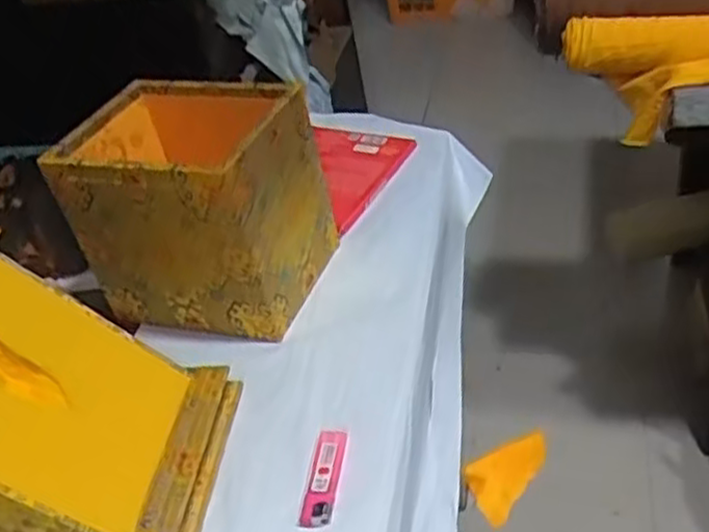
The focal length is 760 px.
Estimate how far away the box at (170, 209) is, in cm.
70.9
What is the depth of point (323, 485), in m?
0.552
